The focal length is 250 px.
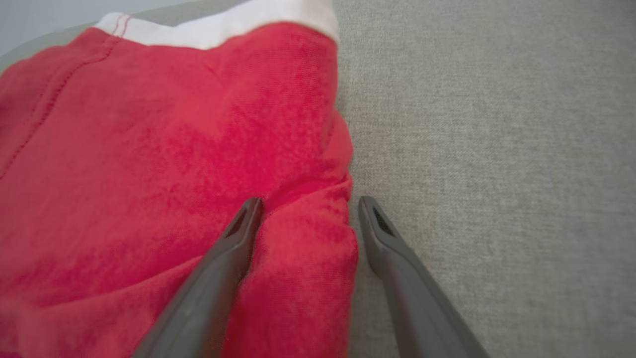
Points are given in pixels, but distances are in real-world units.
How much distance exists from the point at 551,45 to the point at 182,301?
20.8 centimetres

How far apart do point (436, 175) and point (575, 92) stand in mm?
83

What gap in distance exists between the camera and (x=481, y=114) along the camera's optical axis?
11.4 cm

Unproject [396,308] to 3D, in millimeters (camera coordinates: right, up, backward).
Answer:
(23, -32, -71)

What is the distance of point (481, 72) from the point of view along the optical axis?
12.6 centimetres

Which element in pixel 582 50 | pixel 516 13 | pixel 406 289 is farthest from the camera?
pixel 516 13

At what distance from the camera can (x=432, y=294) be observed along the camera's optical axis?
66 mm

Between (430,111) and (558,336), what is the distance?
10.2 cm

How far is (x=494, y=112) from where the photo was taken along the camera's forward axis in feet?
0.372

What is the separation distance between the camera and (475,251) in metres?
0.090

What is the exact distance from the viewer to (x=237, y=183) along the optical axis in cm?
11.1

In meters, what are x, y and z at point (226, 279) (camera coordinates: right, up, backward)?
(-0.028, -0.025, -0.074)

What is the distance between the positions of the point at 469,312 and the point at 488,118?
8.7 cm

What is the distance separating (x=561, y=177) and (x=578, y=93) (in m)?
0.051

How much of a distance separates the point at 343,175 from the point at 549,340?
3.58 inches

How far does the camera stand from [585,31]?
129 mm

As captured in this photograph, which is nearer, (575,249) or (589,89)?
(575,249)

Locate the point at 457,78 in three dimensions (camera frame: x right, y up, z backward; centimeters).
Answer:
(7.3, 6.3, -12.7)

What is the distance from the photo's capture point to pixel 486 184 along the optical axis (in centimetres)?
10.0

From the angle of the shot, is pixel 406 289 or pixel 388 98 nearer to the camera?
pixel 406 289

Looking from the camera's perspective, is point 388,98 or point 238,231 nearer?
point 238,231

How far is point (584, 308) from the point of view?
76 mm

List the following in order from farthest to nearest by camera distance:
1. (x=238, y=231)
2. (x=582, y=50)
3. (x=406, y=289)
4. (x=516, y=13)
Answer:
1. (x=516, y=13)
2. (x=582, y=50)
3. (x=238, y=231)
4. (x=406, y=289)
